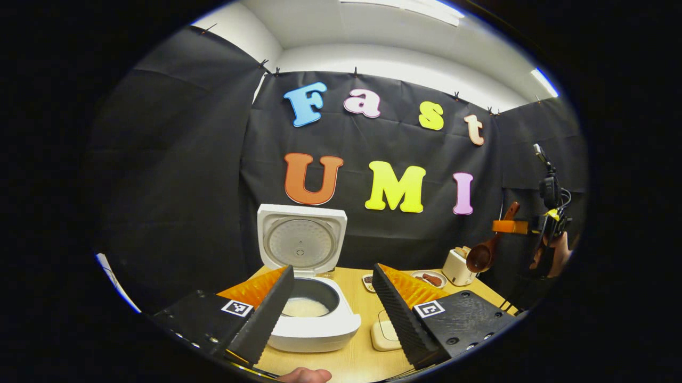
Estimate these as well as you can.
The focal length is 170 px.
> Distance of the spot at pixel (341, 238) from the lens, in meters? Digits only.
0.428
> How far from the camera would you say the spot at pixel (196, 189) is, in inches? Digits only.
21.4
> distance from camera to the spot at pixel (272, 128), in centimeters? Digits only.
83.7
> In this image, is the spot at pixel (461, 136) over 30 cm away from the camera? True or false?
true
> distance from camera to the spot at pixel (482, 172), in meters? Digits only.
0.784
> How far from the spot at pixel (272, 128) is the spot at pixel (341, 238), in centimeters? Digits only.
78.0
